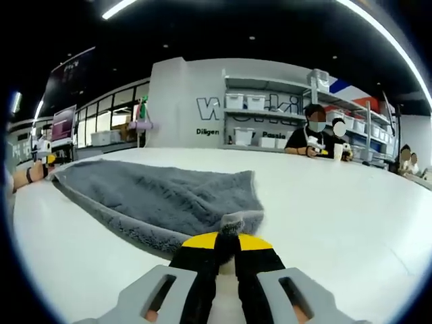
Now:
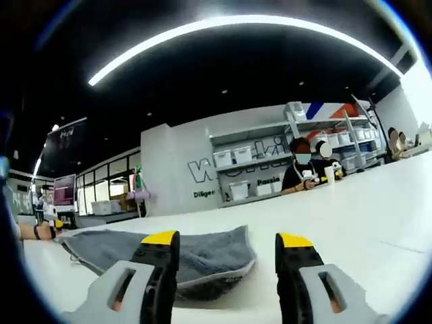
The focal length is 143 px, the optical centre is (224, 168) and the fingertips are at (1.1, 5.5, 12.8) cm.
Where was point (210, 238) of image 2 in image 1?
[211, 177]
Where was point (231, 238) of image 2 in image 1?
[235, 182]
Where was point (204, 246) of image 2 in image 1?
[204, 185]
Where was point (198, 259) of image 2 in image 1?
[198, 201]
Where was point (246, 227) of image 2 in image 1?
[252, 173]
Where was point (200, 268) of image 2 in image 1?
[200, 214]
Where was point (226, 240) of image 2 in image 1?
[230, 184]
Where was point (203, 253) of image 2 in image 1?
[203, 194]
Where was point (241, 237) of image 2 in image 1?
[247, 184]
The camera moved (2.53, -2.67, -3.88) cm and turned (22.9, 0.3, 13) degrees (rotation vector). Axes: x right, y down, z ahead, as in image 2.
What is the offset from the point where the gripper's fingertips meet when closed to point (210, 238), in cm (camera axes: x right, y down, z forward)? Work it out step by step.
In image 1: (211, 177)
Lens distortion: small
With the camera's turn undone = (211, 177) rotated by (-22.9, -0.3, -13) degrees = (218, 242)
Parallax in x = 218 − 210 = 8 px, too small to triangulate
Estimated depth ≈ 34.8 cm
Right of the camera ≈ -3.9 cm
Down from the camera ≈ 18.7 cm
Offset = (right, down, depth) − fingertips = (-3.9, 18.7, 34.8) − (1.1, 5.5, 12.8) = (-5.0, 13.2, 22.0) cm
Is that point where the fingertips would close? no
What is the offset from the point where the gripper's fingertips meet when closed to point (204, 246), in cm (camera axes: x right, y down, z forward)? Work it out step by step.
In image 1: (204, 185)
Lens distortion: too large to triangulate
Estimated depth ≈ 29.9 cm
Right of the camera ≈ -4.9 cm
Down from the camera ≈ 18.2 cm
Offset = (right, down, depth) − fingertips = (-4.9, 18.2, 29.9) − (1.1, 5.5, 12.8) = (-6.0, 12.7, 17.1) cm
Is that point where the fingertips would close? no
